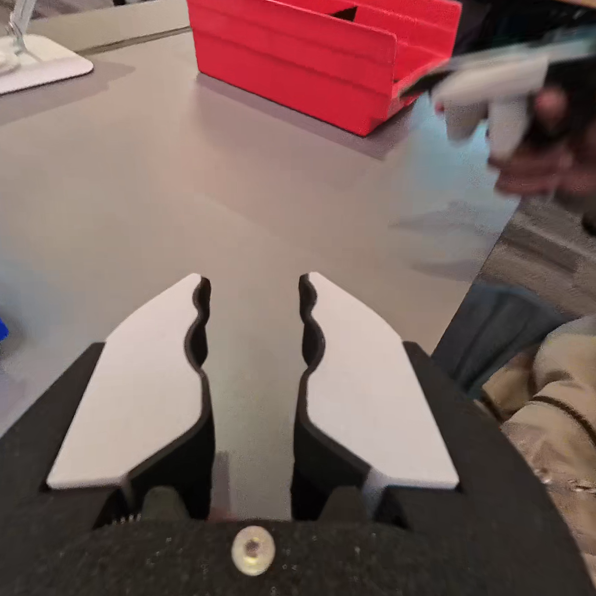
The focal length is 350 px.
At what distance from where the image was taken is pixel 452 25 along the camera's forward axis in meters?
0.485

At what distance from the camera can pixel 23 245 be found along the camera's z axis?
243 mm

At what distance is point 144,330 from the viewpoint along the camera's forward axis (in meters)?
0.092

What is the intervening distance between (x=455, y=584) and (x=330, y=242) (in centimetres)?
27.0

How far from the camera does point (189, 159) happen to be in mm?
351

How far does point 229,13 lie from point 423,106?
0.282m

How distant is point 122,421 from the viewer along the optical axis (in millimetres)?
67

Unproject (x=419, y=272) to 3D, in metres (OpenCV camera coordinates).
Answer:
(0.095, -0.020, 0.300)

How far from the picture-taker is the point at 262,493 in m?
0.175

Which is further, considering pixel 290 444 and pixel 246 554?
pixel 290 444

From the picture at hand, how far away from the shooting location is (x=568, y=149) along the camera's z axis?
0.285 m

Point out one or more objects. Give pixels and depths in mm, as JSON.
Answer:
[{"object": "red bin", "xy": [294, 47], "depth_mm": 398}, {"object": "grey table", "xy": [157, 193], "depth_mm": 308}]

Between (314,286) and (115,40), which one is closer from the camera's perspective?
(314,286)

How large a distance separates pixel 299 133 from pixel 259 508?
0.387 meters

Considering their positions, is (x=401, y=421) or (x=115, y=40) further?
(x=115, y=40)

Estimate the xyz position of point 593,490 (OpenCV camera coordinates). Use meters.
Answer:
(0.166, 0.110, 0.222)

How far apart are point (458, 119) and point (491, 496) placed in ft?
1.033

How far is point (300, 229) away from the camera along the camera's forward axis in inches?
12.18
